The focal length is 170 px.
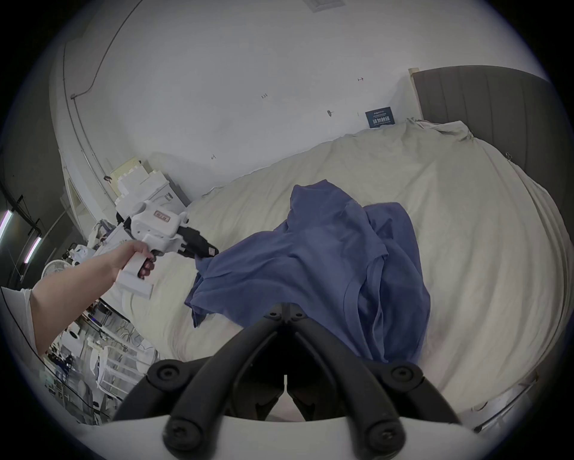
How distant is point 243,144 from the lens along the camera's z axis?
115.2 centimetres

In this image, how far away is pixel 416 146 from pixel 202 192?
1716 millimetres

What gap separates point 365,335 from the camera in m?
0.164

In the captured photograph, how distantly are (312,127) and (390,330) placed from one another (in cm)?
114.2

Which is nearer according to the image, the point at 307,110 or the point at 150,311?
the point at 150,311

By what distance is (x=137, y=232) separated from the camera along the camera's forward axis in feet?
0.816

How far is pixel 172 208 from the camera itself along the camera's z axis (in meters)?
1.414

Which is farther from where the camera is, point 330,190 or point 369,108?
point 369,108

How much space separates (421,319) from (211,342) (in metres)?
0.359

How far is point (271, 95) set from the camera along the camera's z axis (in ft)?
2.875

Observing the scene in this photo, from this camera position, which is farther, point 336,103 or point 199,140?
point 199,140

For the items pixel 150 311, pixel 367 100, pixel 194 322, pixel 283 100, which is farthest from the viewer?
pixel 283 100

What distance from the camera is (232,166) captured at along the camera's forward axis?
129.7 cm

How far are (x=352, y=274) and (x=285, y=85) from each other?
114.6 cm

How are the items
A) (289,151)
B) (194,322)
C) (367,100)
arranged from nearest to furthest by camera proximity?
1. (194,322)
2. (367,100)
3. (289,151)

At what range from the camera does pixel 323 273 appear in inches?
10.17

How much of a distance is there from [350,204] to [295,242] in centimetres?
13.6

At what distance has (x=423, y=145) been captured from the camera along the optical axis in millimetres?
411

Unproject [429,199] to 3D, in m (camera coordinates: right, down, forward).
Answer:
(0.302, -0.066, 0.274)

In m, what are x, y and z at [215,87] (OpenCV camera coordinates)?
(-0.520, -1.030, 0.865)

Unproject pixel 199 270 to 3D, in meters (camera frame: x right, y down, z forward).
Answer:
(-0.200, 0.093, 0.350)

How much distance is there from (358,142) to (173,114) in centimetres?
149.0

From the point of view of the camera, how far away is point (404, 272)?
18.0 cm
